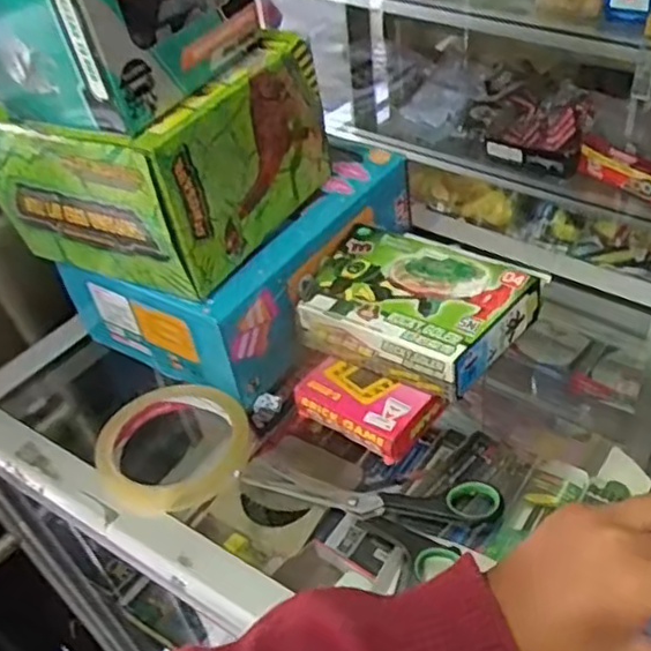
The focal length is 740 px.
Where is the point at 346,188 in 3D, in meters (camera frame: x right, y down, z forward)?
(0.017, -0.099, 0.554)

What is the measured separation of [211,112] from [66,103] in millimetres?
74

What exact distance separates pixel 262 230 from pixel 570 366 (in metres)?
1.04

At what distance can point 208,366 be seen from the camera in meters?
0.51

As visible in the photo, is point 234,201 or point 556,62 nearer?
point 234,201

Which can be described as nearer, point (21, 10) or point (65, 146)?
point (21, 10)

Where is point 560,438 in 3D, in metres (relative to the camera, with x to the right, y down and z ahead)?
(0.492, 0.235, 1.485)

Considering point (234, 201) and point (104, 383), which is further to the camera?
point (104, 383)

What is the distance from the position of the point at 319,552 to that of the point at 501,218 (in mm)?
930

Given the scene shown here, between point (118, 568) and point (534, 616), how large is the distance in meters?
0.47

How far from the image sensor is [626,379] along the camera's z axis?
134.2 cm

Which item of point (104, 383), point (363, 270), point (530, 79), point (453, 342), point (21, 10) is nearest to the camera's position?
point (21, 10)

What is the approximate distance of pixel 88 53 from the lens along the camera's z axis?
393 millimetres

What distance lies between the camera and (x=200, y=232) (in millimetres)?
454

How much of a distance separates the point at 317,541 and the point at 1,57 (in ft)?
1.39

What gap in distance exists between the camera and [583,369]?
1371mm

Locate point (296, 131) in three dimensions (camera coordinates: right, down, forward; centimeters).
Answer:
(-1.7, -12.7, 51.2)

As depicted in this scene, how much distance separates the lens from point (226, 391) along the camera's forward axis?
1.675 feet

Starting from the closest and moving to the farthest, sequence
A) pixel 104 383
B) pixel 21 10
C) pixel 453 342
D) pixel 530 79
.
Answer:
pixel 21 10 → pixel 453 342 → pixel 104 383 → pixel 530 79

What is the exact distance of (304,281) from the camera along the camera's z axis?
0.52 m

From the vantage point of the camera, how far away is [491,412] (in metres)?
1.50

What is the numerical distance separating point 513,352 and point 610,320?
196mm

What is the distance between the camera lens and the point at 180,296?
48.0 centimetres
